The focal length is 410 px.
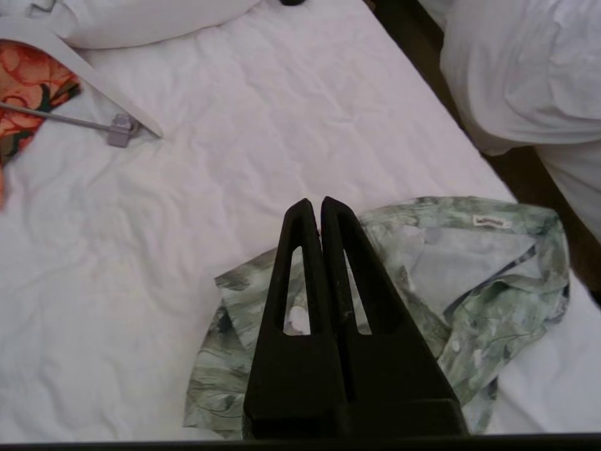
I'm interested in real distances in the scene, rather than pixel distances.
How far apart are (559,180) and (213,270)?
97.8cm

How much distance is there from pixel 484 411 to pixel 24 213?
2.005 ft

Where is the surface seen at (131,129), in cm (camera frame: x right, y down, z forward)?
(-25.7, -14.4, 60.1)

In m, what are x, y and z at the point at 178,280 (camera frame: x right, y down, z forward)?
(-0.152, 0.069, 0.496)

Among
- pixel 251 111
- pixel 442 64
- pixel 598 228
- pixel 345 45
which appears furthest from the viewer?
pixel 442 64

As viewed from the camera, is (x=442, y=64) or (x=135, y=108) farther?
(x=442, y=64)

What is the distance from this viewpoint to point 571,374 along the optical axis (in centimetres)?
49.9

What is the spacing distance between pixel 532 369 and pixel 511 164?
1.100 meters

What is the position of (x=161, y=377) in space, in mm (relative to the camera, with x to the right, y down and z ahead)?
(-154, 167, 437)

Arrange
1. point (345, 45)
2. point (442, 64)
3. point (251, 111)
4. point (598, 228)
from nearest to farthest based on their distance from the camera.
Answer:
1. point (251, 111)
2. point (345, 45)
3. point (598, 228)
4. point (442, 64)

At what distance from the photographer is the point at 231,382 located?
407 millimetres

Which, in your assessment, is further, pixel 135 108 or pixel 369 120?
pixel 369 120

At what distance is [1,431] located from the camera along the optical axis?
38.7 cm

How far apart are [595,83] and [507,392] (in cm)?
76.5

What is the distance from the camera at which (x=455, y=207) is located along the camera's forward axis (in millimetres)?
573

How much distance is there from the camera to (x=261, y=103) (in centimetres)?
66.7

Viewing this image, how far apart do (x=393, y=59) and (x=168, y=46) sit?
41.9 cm

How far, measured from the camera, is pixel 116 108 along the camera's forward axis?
617 mm

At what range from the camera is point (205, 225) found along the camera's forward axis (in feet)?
1.765

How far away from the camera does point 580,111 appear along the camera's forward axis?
3.007ft

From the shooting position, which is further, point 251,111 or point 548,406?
point 251,111

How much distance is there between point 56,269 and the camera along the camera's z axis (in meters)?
0.478

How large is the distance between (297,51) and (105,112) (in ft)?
1.162
